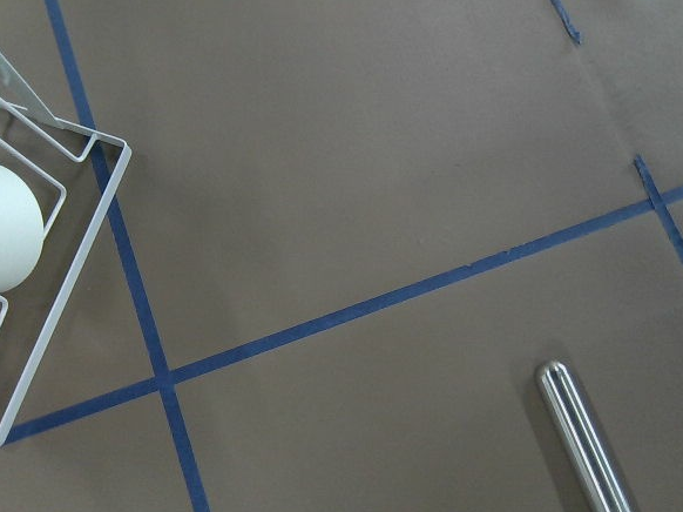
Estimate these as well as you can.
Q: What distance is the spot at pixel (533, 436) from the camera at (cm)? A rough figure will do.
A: about 38cm
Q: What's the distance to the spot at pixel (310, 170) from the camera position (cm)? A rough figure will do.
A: about 41cm
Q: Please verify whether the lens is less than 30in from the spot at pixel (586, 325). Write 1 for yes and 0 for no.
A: 1
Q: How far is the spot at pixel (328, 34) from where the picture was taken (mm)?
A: about 437mm
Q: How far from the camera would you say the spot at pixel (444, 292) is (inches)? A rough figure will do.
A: about 16in
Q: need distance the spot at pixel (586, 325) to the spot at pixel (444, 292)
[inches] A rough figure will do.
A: about 4in
